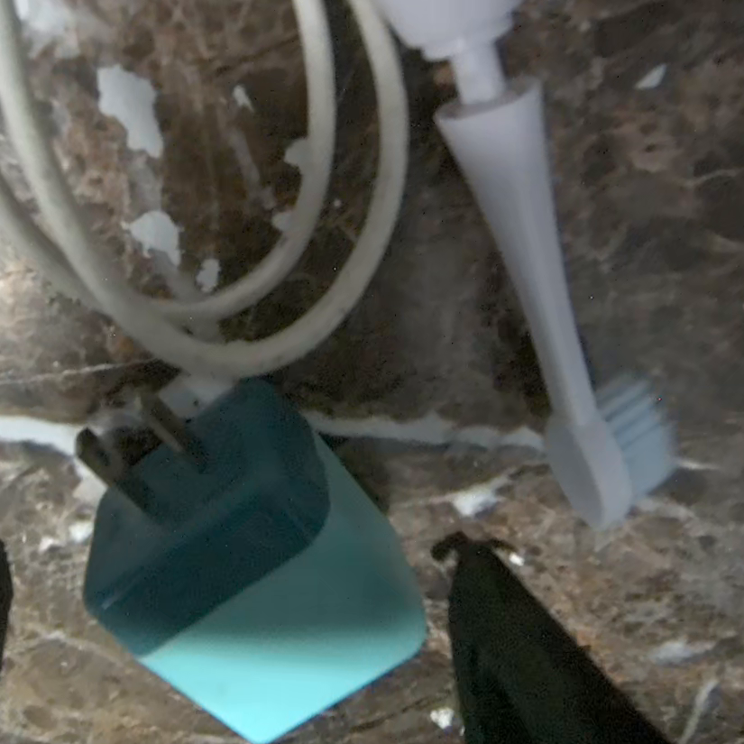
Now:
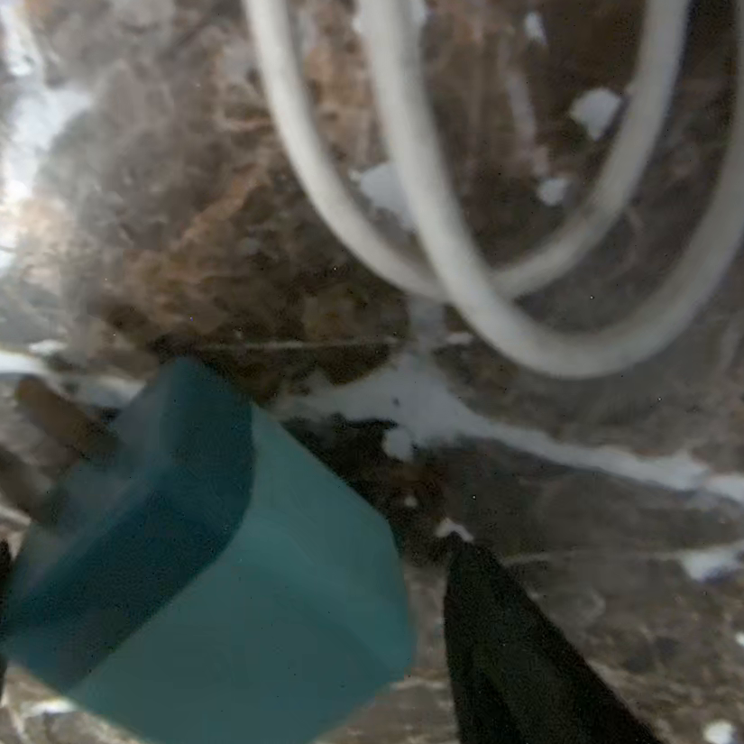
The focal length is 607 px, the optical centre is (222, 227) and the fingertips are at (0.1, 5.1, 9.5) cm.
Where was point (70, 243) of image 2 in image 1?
out of view
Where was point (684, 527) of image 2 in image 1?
[447, 474]
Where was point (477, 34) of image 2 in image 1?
[198, 106]
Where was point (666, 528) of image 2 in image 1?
[434, 476]
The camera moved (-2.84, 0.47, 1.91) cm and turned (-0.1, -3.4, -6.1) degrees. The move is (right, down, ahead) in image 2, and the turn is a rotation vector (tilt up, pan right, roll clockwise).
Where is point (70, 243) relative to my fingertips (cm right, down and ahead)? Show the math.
Same point in image 1: out of view, so can't triangulate
Depth ≈ 8.9 cm
Right of the camera = (x - centre x) × depth / focal length = (70 - 222) × 8.9 / 607 = -2.2 cm
Down from the camera = (y - centre y) × depth / focal length = (243 - 227) × 8.9 / 607 = 0.2 cm
From the fingertips = (right, down, depth) - fingertips = (-2.2, 0.2, 8.9) - (0.1, 5.1, 9.5) = (-2.3, -4.9, -0.6) cm
Is that point where the fingertips would close? no
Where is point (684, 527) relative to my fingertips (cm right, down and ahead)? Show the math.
Same point in image 1: (447, 474)
Lens distortion: small
Corrected for the turn = (447, 474) rotated by (0.1, 3.4, 6.1) degrees = (460, 503)
Parallax in x = 460 - 684 = -224 px
Pixels from centre = 460 - 222 = 238 px
Depth = (focal length × move right - pixels from centre × move ahead) / parallax = (607 × (-2.84) - 238 × 1.91) / (-224) = (-1723.88 - 454.58) / (-224) = -2178.46 / (-224) = 9.7 cm
Right of the camera ≈ 7.4 cm
Down from the camera ≈ 4.5 cm
From the fingertips = (right, down, depth) - fingertips = (7.4, 4.5, 9.7) - (0.1, 5.1, 9.5) = (7.3, -0.6, 0.2) cm
Is that point where the fingertips would close? no
